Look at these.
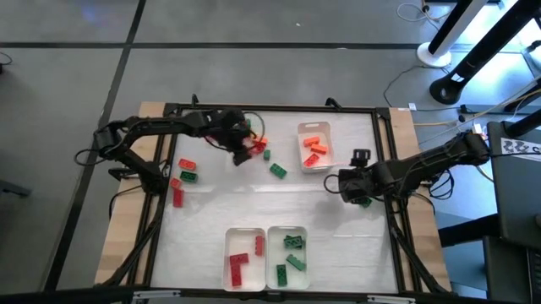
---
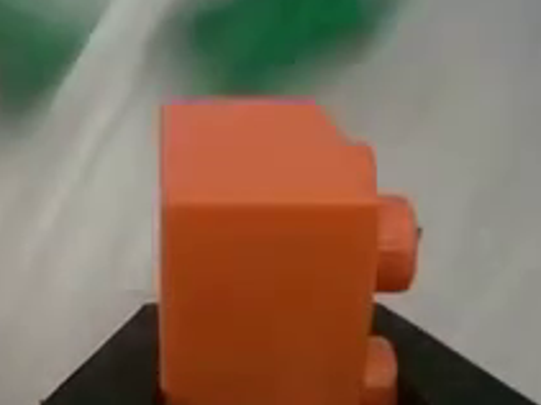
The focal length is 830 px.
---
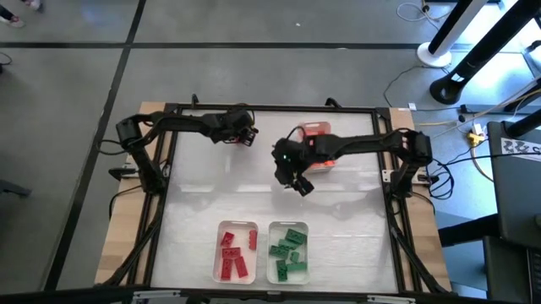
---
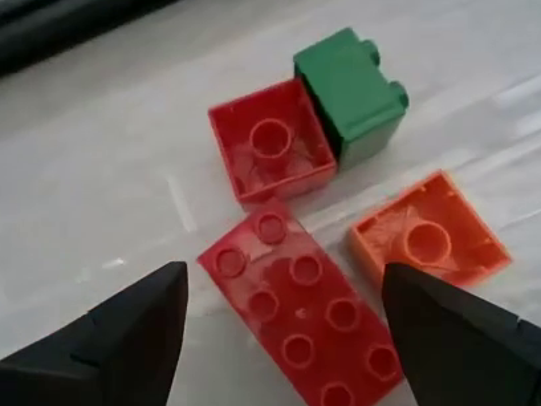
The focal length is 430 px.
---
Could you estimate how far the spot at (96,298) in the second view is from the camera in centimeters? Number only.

20.3

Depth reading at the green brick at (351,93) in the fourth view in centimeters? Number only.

13.2

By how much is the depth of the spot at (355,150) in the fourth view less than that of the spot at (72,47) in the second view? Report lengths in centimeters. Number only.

7.2

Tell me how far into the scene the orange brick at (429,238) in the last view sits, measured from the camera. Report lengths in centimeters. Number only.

13.1

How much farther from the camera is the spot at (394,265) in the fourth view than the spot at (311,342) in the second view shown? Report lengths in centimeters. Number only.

2.6

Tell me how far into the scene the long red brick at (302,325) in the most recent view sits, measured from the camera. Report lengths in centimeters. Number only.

12.8

